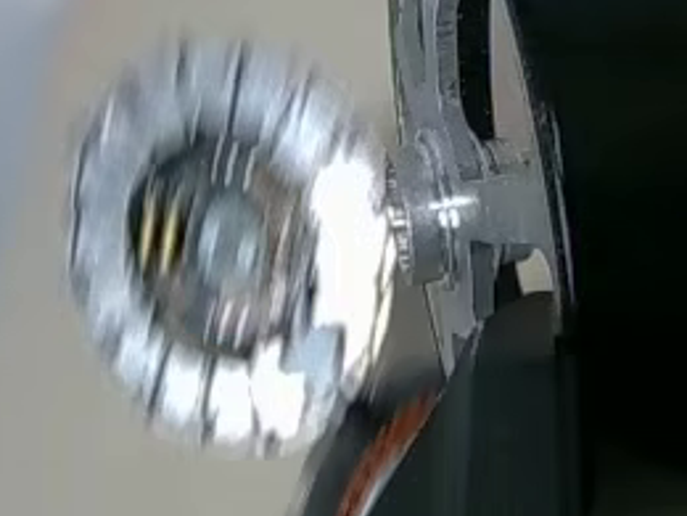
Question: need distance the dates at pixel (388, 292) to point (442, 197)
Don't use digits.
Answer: not in view

Question: Find the depth of the spoked rotor at pixel (548, 99). Don't use digits.
Answer: seven centimetres

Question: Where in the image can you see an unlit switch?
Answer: not visible

